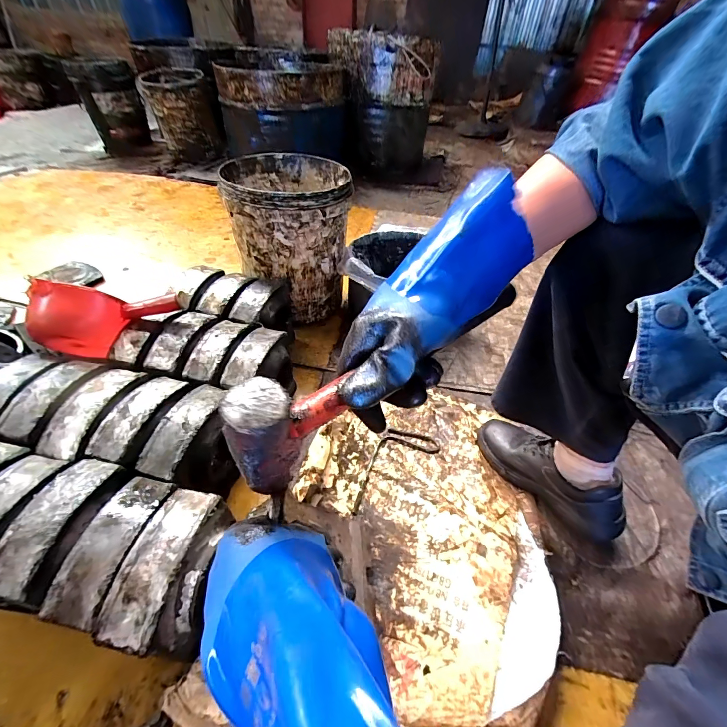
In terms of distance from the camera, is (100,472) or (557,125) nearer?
(100,472)

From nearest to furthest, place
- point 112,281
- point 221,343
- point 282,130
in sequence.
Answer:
point 221,343 < point 112,281 < point 282,130

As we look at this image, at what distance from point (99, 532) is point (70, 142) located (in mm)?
2244

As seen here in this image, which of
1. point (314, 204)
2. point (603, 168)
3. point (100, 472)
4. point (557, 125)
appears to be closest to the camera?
point (603, 168)

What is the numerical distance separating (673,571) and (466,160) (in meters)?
1.660

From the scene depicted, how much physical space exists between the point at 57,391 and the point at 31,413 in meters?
0.043

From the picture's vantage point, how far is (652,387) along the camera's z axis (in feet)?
0.768

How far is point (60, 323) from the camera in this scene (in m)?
0.577

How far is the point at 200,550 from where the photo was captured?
40.0 cm

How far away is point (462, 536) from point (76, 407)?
62.6 centimetres

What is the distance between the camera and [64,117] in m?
1.783

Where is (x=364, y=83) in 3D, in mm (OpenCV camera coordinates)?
(4, -1004, 1234)

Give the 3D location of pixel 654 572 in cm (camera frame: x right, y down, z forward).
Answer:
(46.3, 33.3, 54.9)

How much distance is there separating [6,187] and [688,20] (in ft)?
6.636

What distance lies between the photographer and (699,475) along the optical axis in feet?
0.699

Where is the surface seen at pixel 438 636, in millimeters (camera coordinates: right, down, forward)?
(101, 372, 469)

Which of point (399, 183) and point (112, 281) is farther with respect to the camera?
point (399, 183)

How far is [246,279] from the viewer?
761 mm

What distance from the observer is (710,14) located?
218 millimetres

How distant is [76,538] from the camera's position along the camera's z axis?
0.392 meters

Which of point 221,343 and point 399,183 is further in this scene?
point 399,183

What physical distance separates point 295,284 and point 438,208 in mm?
803

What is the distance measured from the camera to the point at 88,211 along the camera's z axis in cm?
122.1
